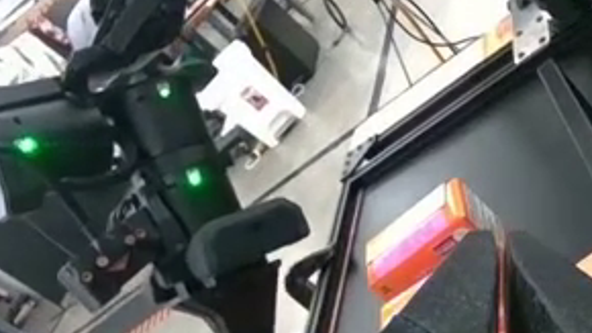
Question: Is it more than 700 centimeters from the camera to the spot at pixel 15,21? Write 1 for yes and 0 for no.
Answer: 0

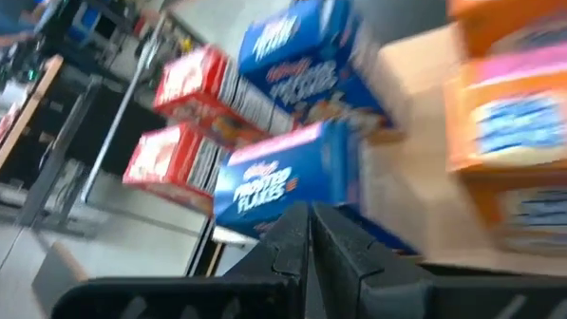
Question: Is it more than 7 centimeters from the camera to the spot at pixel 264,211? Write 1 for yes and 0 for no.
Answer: 1

